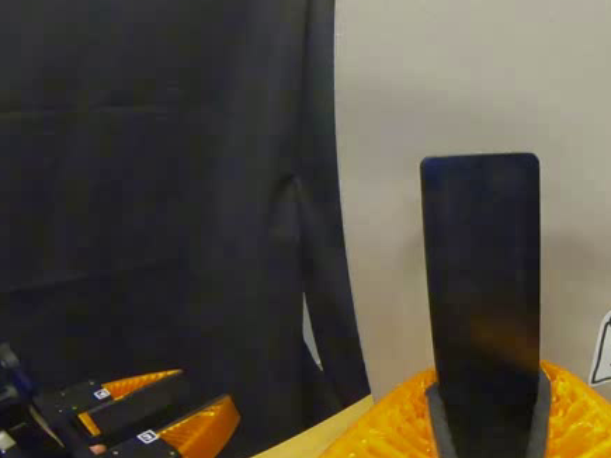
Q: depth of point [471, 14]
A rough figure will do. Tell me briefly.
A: The range from the camera to point [471, 14] is 121 mm.
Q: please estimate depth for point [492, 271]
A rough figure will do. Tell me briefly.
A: In this image, the depth of point [492, 271] is roughly 104 mm.
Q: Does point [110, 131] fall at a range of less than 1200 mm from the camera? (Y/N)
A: Y.
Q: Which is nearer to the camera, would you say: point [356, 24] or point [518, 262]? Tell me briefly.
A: Between point [356, 24] and point [518, 262], the one closer to the camera is point [518, 262].
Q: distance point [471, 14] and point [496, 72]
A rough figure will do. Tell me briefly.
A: The actual distance between point [471, 14] and point [496, 72] is close to 24 mm.
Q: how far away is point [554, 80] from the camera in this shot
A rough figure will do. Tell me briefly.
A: From the lens, point [554, 80] is about 119 mm away.
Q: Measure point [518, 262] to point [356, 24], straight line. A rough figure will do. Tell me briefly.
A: Point [518, 262] and point [356, 24] sit about 93 mm from each other.
